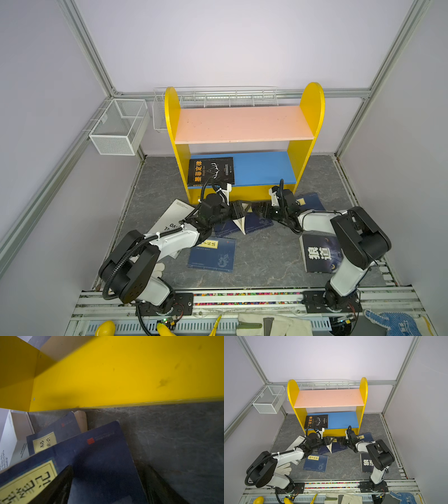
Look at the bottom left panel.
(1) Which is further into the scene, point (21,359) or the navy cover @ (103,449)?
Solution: Point (21,359)
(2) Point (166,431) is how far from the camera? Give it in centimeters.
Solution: Approximately 9 centimeters
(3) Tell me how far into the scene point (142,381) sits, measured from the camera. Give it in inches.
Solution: Approximately 4 inches
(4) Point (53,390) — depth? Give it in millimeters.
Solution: Approximately 209 millimeters
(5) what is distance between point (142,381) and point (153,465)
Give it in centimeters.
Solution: Approximately 8 centimeters
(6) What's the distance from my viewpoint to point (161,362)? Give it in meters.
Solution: Approximately 0.09 meters
